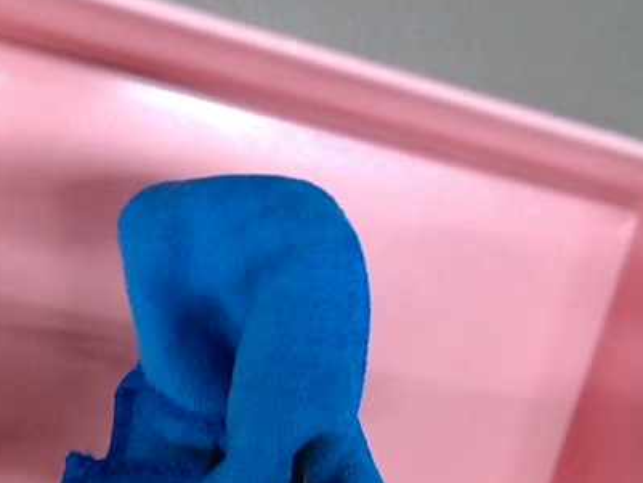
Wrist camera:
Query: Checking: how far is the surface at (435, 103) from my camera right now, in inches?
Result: Approximately 6.8in.
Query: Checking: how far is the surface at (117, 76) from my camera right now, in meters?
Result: 0.230m from the camera.
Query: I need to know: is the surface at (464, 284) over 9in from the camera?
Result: Yep.
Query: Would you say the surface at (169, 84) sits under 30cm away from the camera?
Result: Yep.
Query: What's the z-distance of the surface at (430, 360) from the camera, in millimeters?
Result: It's roughly 276mm from the lens.
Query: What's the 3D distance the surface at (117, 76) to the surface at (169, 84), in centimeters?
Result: About 1.9cm, straight-line.
